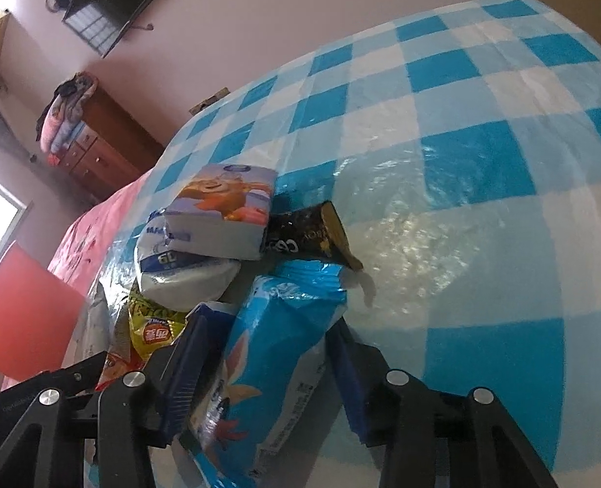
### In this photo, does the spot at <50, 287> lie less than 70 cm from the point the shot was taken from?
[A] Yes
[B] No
[A]

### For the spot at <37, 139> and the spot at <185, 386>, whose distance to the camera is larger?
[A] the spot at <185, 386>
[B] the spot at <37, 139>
[B]

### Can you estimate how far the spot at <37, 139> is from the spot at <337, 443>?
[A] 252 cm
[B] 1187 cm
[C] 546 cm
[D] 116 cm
[A]

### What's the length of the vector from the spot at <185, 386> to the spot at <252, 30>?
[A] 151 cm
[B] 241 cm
[A]

